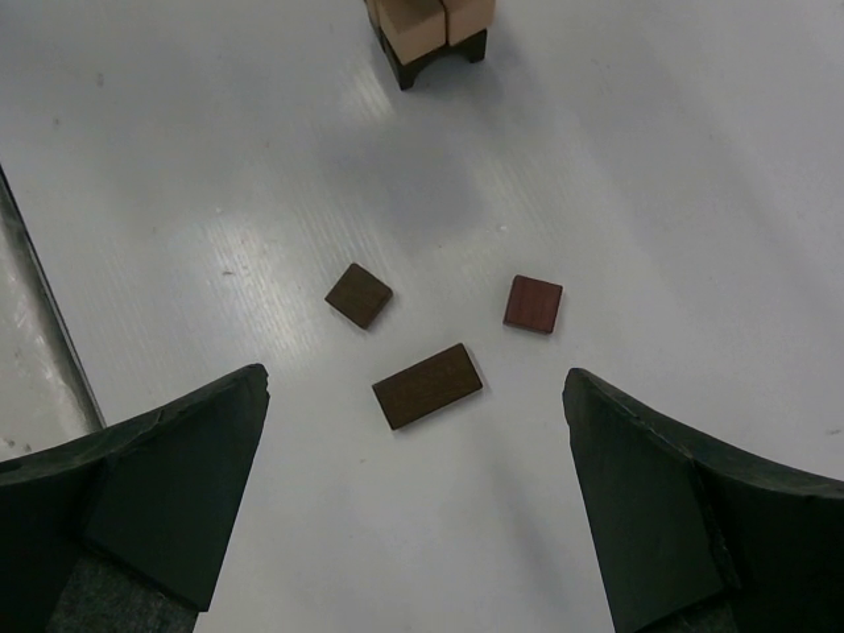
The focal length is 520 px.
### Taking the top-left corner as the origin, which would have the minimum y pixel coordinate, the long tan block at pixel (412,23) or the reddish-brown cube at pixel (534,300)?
the long tan block

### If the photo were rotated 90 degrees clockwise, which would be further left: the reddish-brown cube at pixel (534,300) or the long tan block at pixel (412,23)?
the reddish-brown cube

